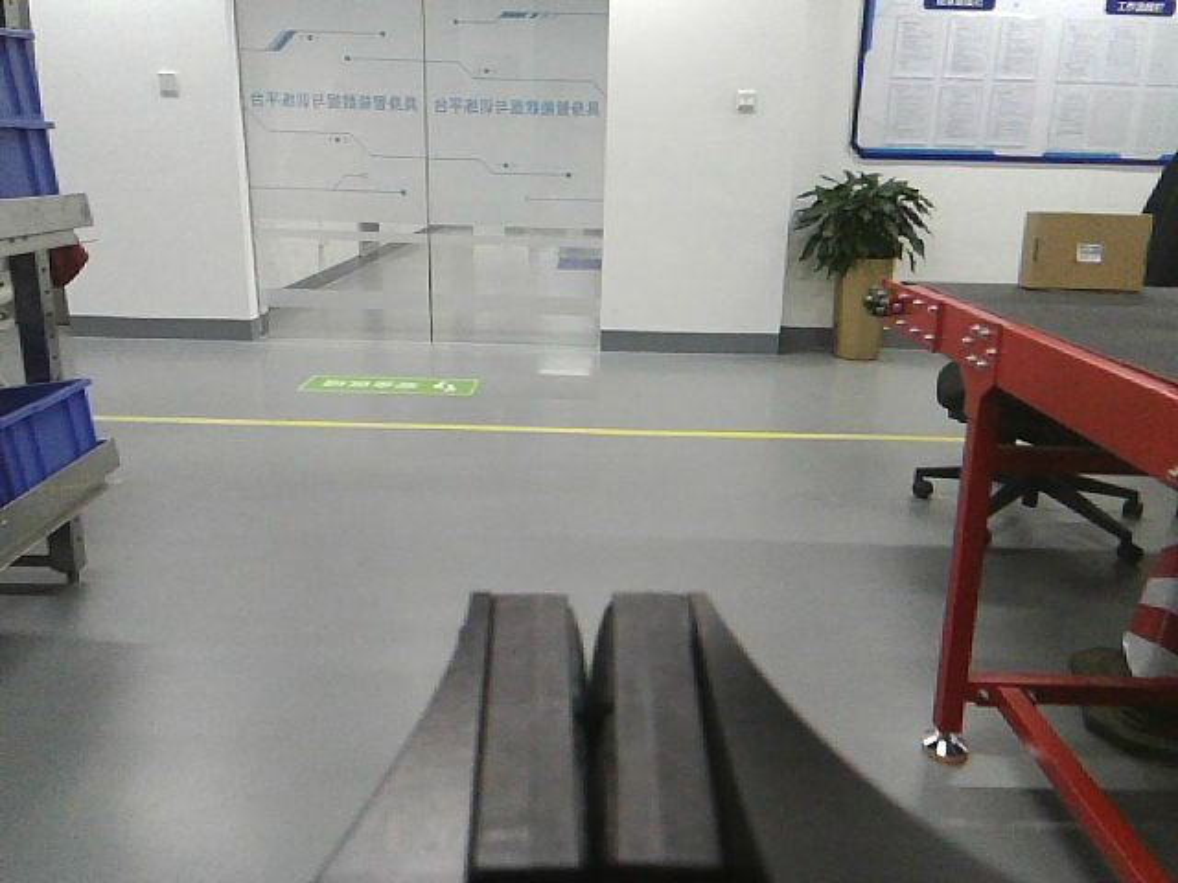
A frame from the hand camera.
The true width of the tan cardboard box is 0.15 meters.
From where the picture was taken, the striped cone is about 1.68 meters away.
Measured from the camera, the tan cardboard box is 1.83 meters away.
